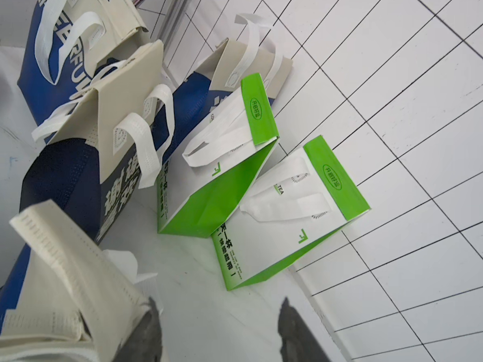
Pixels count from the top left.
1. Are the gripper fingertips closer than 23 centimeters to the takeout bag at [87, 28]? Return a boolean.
False
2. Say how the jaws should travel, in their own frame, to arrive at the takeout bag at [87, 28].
Left 16.7 centimeters, up 8.2 centimeters, forward 30.6 centimeters
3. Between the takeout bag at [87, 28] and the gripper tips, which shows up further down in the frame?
The gripper tips
